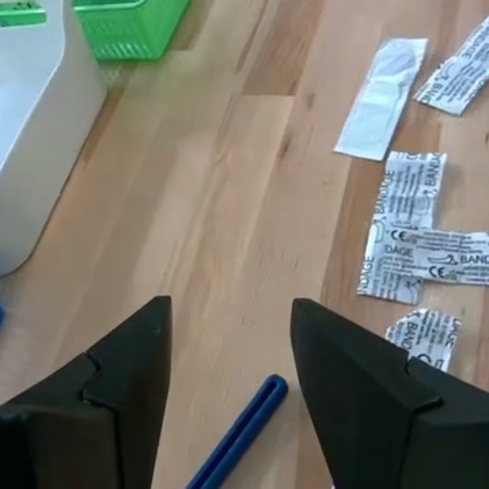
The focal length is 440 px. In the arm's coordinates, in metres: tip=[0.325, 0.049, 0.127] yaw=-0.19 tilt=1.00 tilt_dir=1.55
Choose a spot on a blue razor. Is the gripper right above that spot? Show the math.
Blue razor: at (234, 431)
Spot straight below the gripper: (281, 435)
Gap right in the picture ≈ -0.021 m
Gap up in the picture ≈ 0.002 m
Picture right, in the arm's axes = (cos(yaw), sin(yaw)) = (cos(-0.19), sin(-0.19)) = (0.982, -0.189)
Picture up, in the arm's axes = (-sin(yaw), cos(yaw)) = (0.189, 0.982)
Move = gap right × picture right + gap up × picture up = -0.021 × (0.982, -0.189) + 0.002 × (0.189, 0.982) = (-0.020, 0.006) m
Target = tip + move = (0.325, 0.049) + (-0.020, 0.006) = (0.305, 0.055) m
Distance to move = √((-0.020)² + 0.006²) = 0.021 m
Lined up (within 0.02 m)? 0.021 ≥ 0.02, so no
